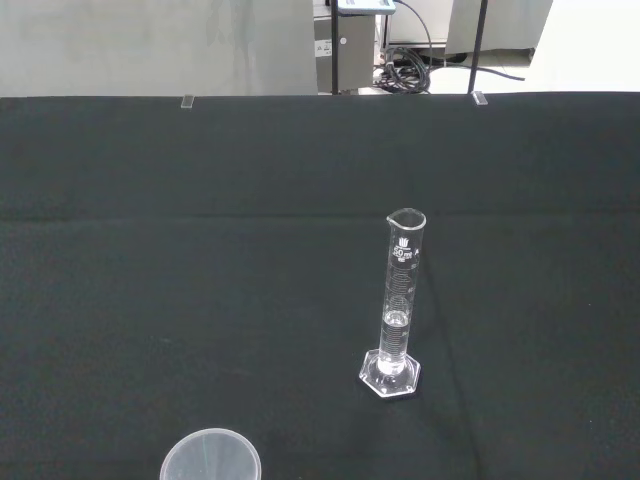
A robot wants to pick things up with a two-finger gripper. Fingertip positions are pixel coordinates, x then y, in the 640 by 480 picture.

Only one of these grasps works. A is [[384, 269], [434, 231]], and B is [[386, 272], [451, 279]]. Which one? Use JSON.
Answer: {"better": "A", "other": "misses"}

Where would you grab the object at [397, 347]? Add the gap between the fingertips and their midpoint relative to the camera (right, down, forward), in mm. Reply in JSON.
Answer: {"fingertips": [[373, 242], [434, 250]], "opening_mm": 50, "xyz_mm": [66, 4, 501]}

